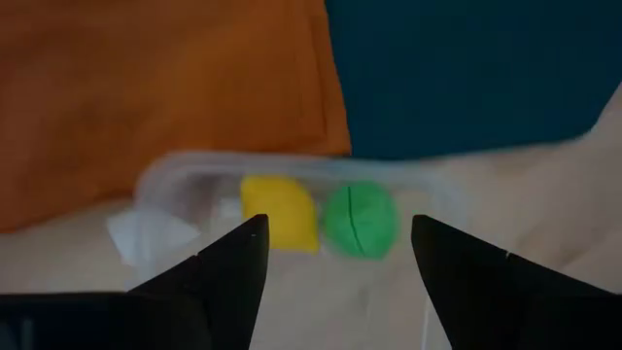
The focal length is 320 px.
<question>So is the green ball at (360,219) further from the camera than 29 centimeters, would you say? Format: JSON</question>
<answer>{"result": false}</answer>
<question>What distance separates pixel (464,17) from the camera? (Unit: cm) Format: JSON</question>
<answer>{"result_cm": 23.0}</answer>
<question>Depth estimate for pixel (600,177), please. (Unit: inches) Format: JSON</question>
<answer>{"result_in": 10.5}</answer>
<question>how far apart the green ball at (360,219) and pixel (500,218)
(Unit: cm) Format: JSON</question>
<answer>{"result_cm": 14.2}</answer>
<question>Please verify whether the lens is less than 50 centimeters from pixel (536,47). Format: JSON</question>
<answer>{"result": true}</answer>
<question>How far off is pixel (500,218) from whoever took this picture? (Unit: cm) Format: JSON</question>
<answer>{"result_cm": 25.6}</answer>
